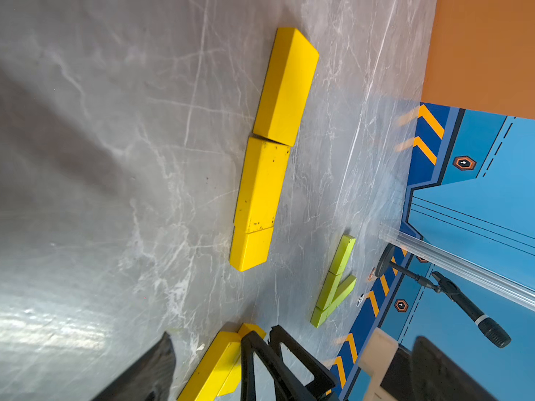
(1) Along the approach axis only, how far from the fingertips to the block at (294, 58)? Give it in cm. Round it.
Solution: about 11 cm
(2) Compute the distance between the fingertips and the yellow brick at (248, 249). Give it in cm. Round it.
Solution: about 9 cm
(3) What translation, sideways and vertical only, points the jaws at the block at (294, 58)? Give it in cm. Round it.
Solution: left by 0 cm; up by 10 cm
